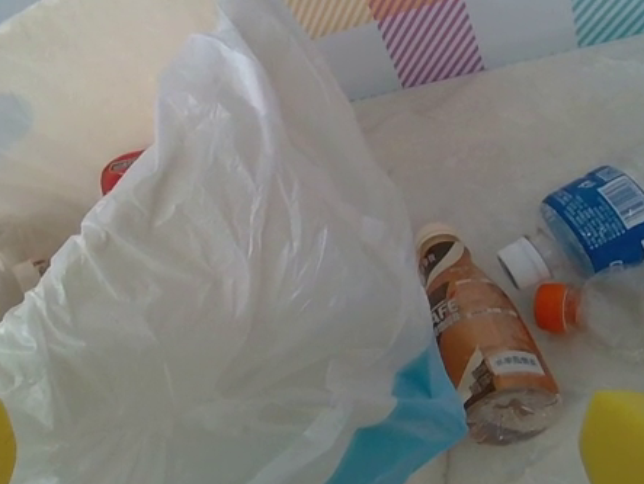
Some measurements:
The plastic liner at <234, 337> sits 13.7 cm from the camera.
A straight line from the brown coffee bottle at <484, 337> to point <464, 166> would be 21.2 cm long.
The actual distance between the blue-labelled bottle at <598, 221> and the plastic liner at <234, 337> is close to 28.5 cm.
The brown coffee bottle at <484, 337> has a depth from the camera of 33.2 cm.
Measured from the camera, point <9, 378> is 11.7 cm away.
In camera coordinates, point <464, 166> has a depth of 50.4 cm.
